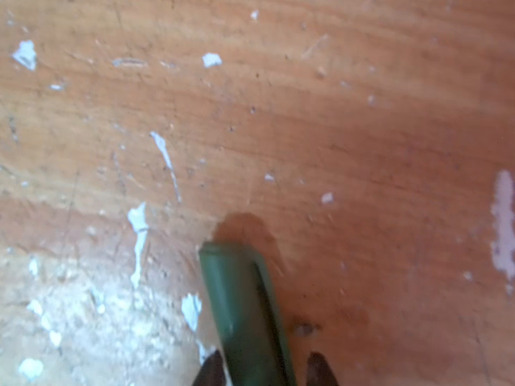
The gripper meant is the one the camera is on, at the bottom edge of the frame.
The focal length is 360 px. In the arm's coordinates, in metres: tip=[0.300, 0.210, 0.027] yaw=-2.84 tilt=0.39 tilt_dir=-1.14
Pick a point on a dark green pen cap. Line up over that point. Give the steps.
Dark green pen cap: pixel (246, 313)
Spot straight below the gripper: (260, 370)
Offset right in the picture: about -0.004 m
Offset up in the picture: about 0.014 m
Picture right, in the arm's axes = (cos(yaw), sin(yaw)) = (cos(-2.84), sin(-2.84)) = (-0.955, -0.297)
Picture up, in the arm's axes = (-sin(yaw), cos(yaw)) = (0.297, -0.955)
Move = offset right * picture right + offset up * picture up = -0.004 * (-0.955, -0.297) + 0.014 * (0.297, -0.955) = (0.008, -0.012) m
New position = tip + move = (0.300, 0.210) + (0.008, -0.012) = (0.308, 0.198) m
Length of the move = sqrt(0.008^2 + (-0.012)^2) = 0.014 m
Lined up before moving (within 0.02 m)? 0.014 < 0.02, so yes
